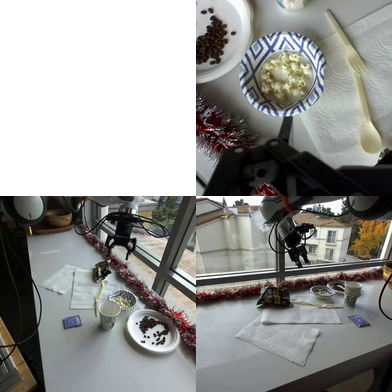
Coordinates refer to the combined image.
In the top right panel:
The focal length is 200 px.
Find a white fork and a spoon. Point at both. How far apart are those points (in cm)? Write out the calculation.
White fork: pixel (351, 51), depth ≈ 37.4 cm
Spoon: pixel (370, 137), depth ≈ 34.0 cm
Gap in the image plane ≈ 15.7 cm
Depth gap = 37.4 - 34.0 = 3.4 cm
Distance = √(gap in the image plane² + depth gap²) = √(15.7² + 3.4²) = 16.1 cm
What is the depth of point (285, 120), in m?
0.15
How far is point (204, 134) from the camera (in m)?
0.33
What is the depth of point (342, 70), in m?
0.37
